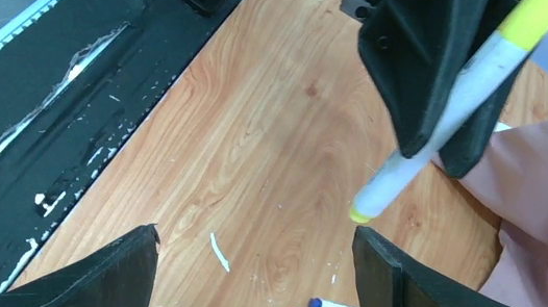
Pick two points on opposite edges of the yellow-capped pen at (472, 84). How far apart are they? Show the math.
Physical size ≈ 1.2 cm
Edges: (459, 73), (486, 97)
Apparent size = √((486 − 459)² + (97 − 73)²) = 36 px
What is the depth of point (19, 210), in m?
0.309
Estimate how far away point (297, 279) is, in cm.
37.9
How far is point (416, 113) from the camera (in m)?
0.163
